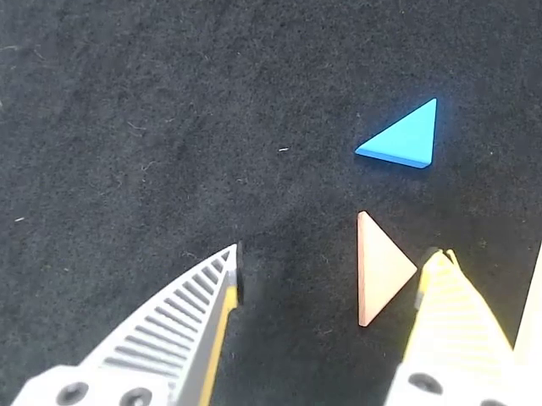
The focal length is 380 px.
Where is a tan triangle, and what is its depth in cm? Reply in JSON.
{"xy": [379, 266], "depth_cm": 16.4}
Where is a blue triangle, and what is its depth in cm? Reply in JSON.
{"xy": [406, 137], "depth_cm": 17.6}
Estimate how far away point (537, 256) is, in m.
0.182
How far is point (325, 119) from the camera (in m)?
0.181
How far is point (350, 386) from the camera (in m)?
0.161
